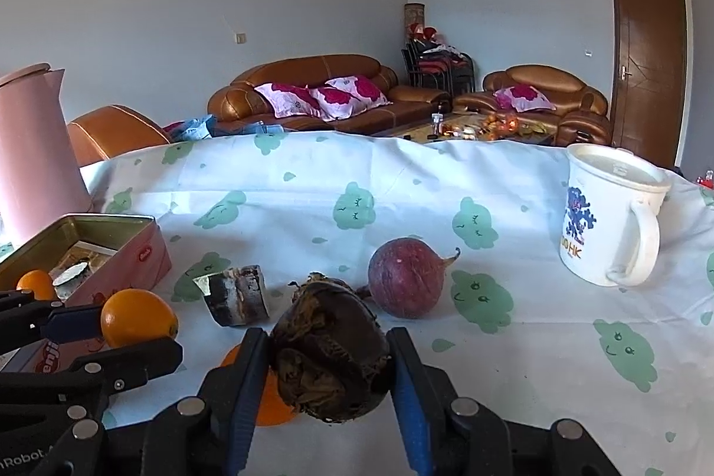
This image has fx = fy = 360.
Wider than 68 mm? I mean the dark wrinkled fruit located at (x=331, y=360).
no
